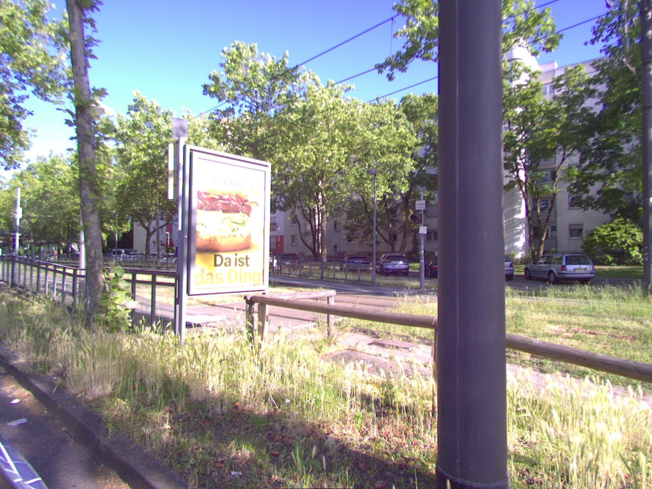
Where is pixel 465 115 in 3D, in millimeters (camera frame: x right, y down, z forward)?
(674, -607, 1967)

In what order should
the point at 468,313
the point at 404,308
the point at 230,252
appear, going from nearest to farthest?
the point at 230,252 < the point at 468,313 < the point at 404,308

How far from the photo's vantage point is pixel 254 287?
6.01 meters

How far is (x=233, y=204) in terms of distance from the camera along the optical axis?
584cm

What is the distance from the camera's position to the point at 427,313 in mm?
8867

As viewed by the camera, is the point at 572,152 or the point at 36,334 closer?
the point at 36,334

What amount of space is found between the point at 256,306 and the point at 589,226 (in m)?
37.5

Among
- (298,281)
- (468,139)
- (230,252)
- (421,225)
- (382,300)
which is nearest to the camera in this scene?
(468,139)

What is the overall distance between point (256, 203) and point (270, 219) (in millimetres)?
365

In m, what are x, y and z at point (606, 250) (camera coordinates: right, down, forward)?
(22.52, 0.48, 32.93)

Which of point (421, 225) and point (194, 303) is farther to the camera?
point (421, 225)

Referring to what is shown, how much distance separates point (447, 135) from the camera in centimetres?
211

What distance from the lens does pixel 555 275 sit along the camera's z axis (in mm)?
19733

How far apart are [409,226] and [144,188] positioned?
2570 cm

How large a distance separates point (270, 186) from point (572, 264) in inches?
702

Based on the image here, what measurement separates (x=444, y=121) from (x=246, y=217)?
14.0 ft

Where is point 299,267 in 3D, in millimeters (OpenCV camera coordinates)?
(-1278, 1089, 19302)

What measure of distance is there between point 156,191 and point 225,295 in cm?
2795

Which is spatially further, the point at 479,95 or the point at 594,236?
the point at 594,236

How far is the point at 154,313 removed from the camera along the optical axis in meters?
8.70

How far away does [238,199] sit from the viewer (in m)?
5.85

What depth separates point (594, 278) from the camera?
19003 millimetres

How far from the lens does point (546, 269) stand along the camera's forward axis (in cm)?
2095
